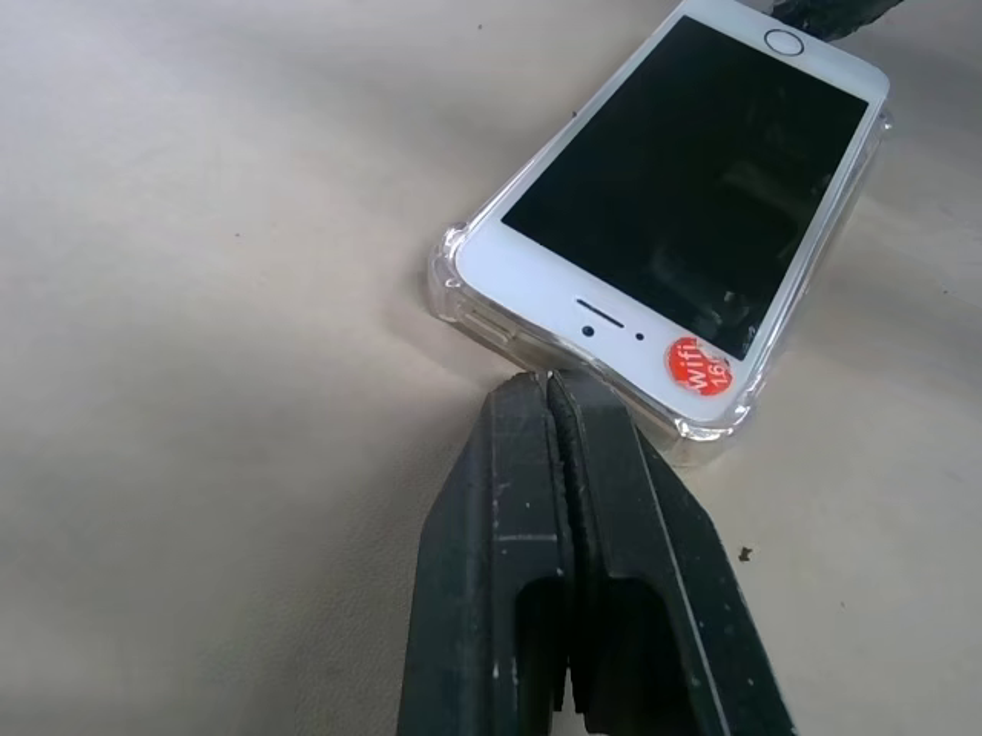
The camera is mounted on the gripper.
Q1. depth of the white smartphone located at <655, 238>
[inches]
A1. 4.6 inches.

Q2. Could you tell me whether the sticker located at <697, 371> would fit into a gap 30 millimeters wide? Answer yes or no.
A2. Yes.

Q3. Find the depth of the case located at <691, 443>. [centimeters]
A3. 9.9 centimeters.

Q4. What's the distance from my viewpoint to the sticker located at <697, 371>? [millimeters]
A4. 103 millimeters.

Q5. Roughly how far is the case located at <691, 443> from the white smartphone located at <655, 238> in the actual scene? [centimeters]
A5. 4.1 centimeters.

